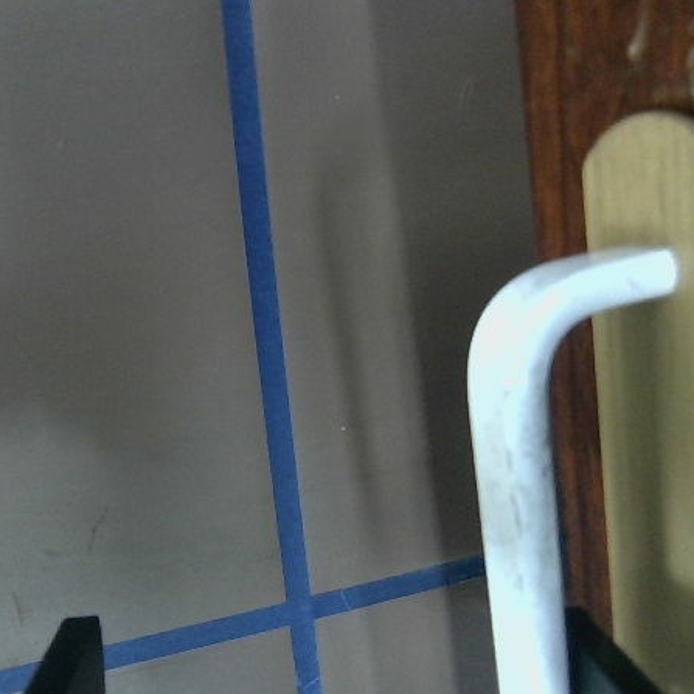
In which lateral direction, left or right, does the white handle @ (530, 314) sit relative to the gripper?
Right
